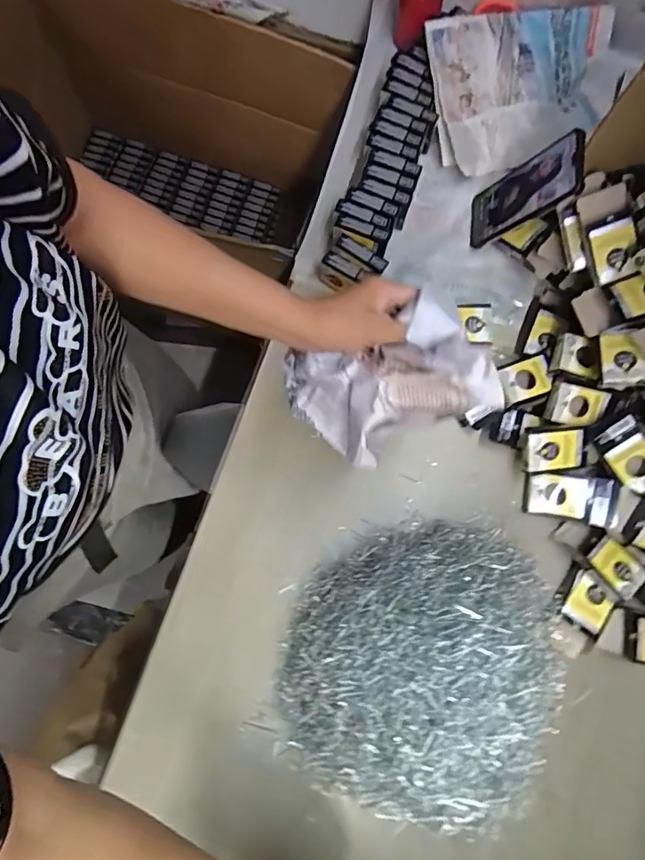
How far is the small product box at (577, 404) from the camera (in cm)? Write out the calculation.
Opposite edges: (547, 400), (604, 413)
Real span ≈ 7.0 cm
Span in pixels = sqrt((604 - 547)^2 + (413 - 400)^2) = 58 px
Focal length ≈ 500 px
Distance = focal length * real span / span in pixels = 500 * 7.0 / 58 = 60.3 cm
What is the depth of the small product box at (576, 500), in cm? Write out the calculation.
Opposite edges: (524, 489), (616, 504)
Real span ≈ 11.2 cm
Span in pixels = sqrt((616 - 524)^2 + (504 - 489)^2) = 93 px
Distance = focal length * real span / span in pixels = 500 * 11.2 / 93 = 60.2 cm
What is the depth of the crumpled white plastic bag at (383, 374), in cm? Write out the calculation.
Opposite edges: (308, 424), (480, 345)
Real span ≈ 17.8 cm
Span in pixels = sqrt((480 - 308)^2 + (424 - 345)^2) = 189 px
Distance = focal length * real span / span in pixels = 500 * 17.8 / 189 = 47.1 cm
